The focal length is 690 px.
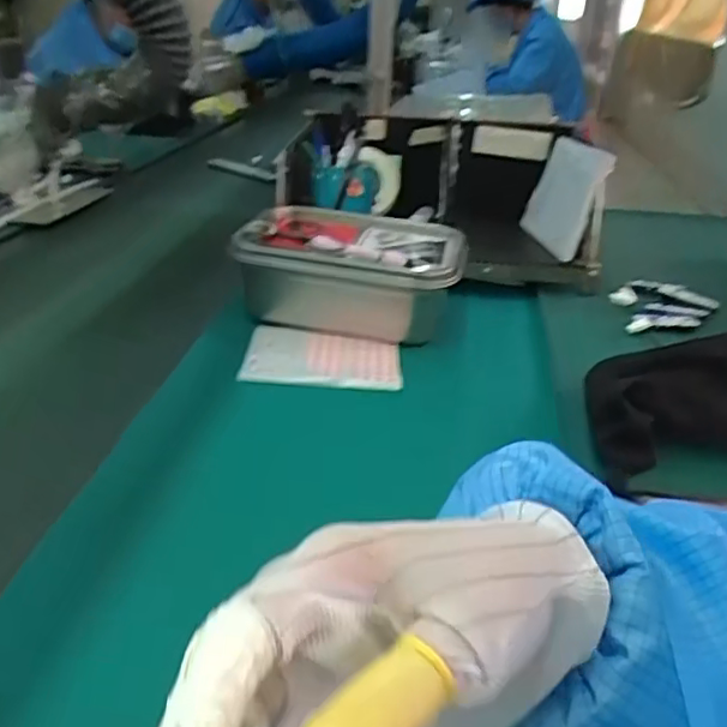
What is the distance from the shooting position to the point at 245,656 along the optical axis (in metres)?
0.167

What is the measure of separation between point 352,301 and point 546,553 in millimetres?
528

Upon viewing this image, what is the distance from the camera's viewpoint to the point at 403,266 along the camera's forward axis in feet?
2.271

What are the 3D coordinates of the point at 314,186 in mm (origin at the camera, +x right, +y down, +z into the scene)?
(-63, -230, 897)

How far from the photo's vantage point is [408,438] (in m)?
0.670

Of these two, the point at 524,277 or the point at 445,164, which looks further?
the point at 445,164

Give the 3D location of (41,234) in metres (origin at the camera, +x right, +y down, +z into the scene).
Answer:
(-0.513, -0.205, 1.101)

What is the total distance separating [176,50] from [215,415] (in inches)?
30.64

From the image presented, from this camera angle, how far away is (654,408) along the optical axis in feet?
1.756

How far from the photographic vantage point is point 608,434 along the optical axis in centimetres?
53.7

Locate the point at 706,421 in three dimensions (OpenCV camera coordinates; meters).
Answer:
(0.269, 0.046, 0.541)

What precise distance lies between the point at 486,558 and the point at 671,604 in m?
0.143

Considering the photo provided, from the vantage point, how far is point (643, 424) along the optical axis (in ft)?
1.741

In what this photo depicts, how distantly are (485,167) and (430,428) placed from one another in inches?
21.89

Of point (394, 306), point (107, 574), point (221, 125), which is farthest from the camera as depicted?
point (221, 125)

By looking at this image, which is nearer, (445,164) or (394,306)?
(394,306)

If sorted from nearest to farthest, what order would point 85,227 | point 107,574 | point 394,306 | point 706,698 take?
point 706,698
point 107,574
point 394,306
point 85,227

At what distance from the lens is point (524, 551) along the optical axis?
0.207 metres

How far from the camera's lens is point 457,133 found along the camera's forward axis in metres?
1.019

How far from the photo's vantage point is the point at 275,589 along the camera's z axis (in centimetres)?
18.1

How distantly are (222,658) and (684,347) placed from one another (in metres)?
0.540

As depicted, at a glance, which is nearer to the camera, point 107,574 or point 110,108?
point 107,574

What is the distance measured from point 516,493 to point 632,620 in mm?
70
